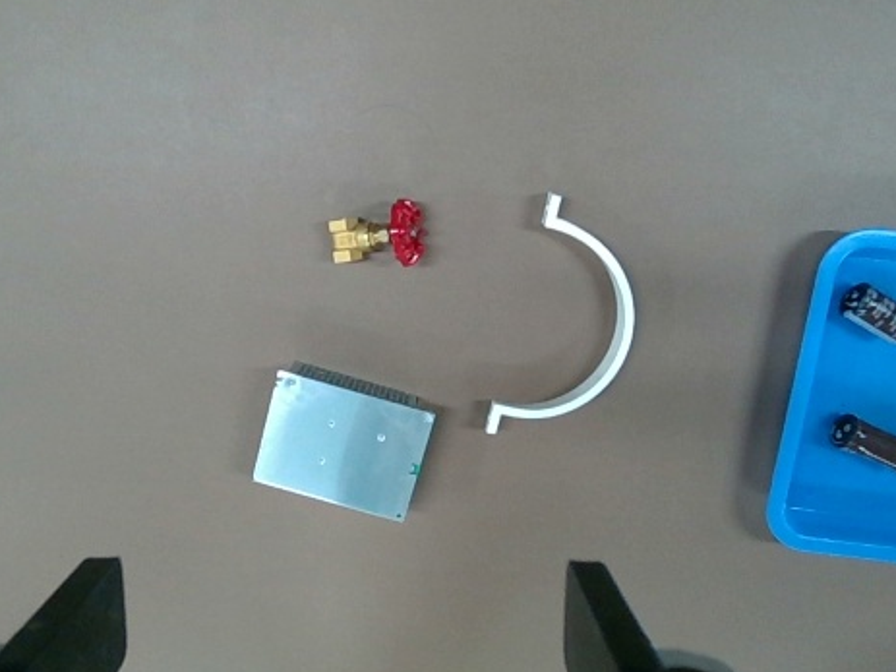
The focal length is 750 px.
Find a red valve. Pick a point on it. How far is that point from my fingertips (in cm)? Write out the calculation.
Where the fingertips would meet: pixel (344, 601), depth: about 16.4 cm
Red valve: pixel (409, 231), depth: about 56.7 cm
Forward = object depth - fingertip depth = 56.7 - 16.4 = 40.3 cm
Right of the fingertips: about 2.4 cm
Down from the fingertips: about -12.8 cm
Distance = sqrt(forward^2 + right^2 + down^2) = sqrt(40.3^2 + 2.4^2 + (-12.8)^2) = 42.4 cm
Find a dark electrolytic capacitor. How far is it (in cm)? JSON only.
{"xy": [856, 434], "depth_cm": 59.0}
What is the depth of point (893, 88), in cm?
56.4
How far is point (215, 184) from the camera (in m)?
0.611
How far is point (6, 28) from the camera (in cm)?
59.8
